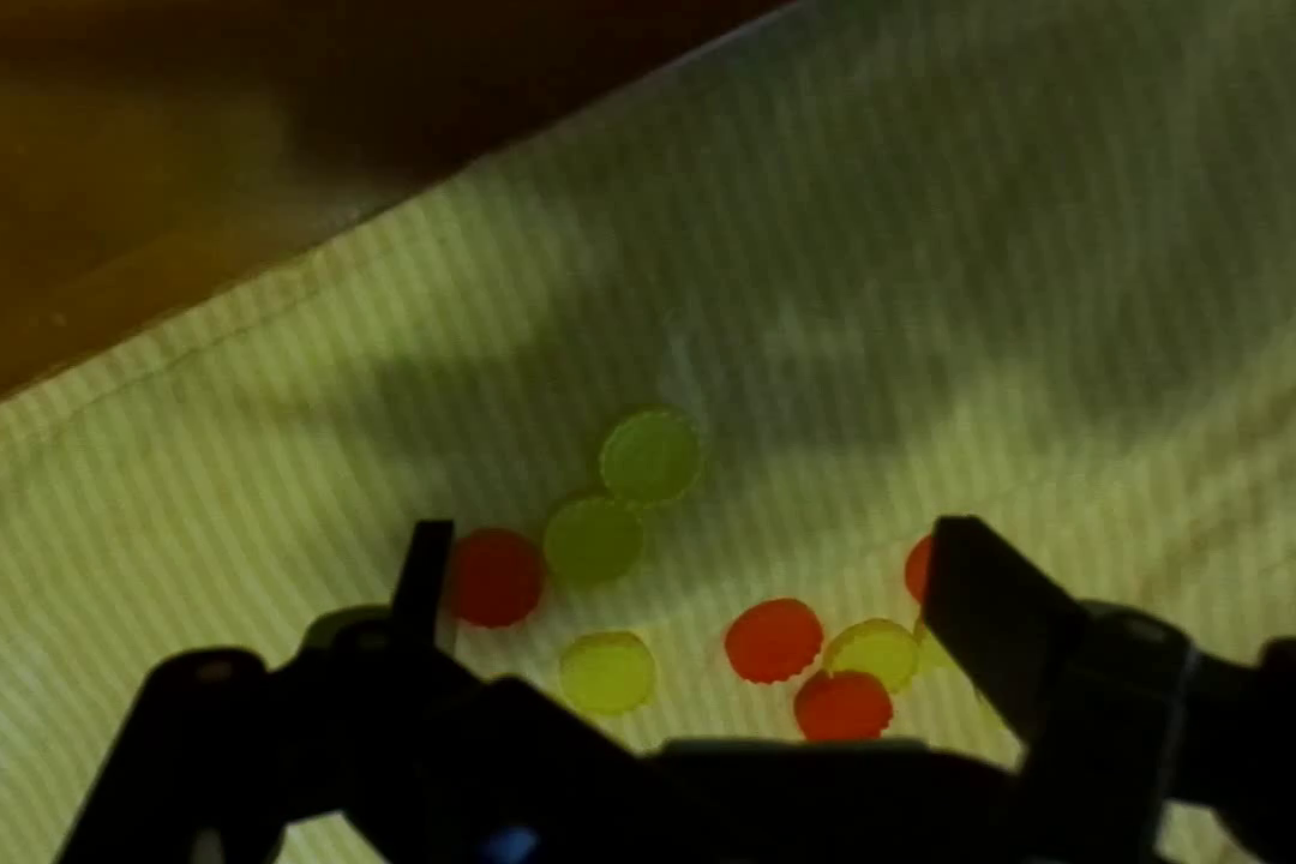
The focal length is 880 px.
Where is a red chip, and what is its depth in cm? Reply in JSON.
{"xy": [845, 706], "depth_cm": 29.7}
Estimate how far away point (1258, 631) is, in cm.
27.4
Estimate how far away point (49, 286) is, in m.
0.242
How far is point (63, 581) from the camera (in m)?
0.266
